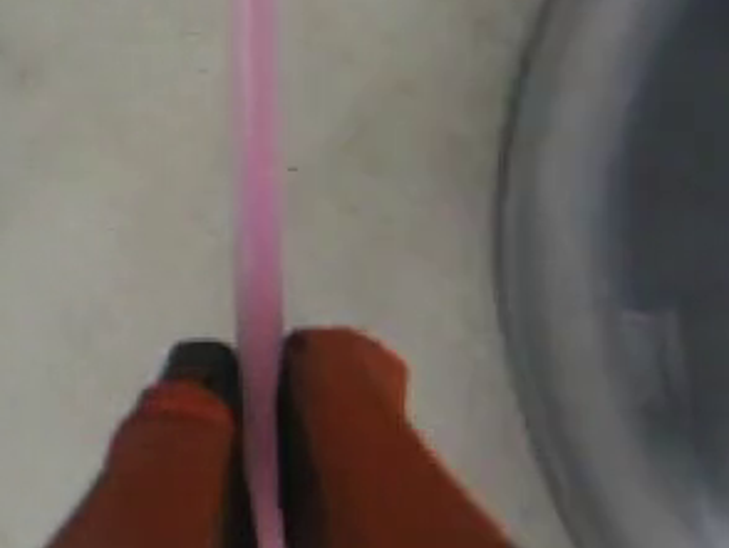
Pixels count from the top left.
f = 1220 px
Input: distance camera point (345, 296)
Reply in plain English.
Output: The distance between the lens and point (345, 296) is 31.7 cm.
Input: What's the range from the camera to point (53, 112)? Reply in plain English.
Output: The camera sees point (53, 112) at a depth of 34.0 cm.
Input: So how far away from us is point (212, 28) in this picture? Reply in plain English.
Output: In this image, the depth of point (212, 28) is roughly 33.0 cm.
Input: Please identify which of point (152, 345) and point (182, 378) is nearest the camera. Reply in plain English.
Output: Between point (152, 345) and point (182, 378), the one more in the foreground is point (182, 378).
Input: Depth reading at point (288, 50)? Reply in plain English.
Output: Relative to the camera, point (288, 50) sits at a depth of 32.5 cm.
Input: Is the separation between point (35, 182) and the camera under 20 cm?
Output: No
